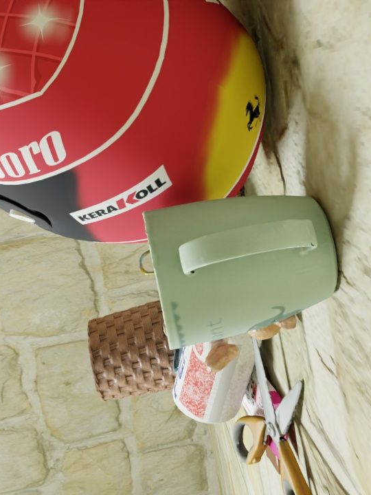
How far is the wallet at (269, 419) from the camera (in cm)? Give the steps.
Opposite edges: (258, 349), (272, 464)
True size: about 13.6 cm
Size in pixels = sqrt((272 - 258)^2 + (464 - 349)^2) = 116 px
Focal length: about 630 px
Depth = focal length * true size / size in pixels = 630 * 13.6 / 116 = 73.9 cm
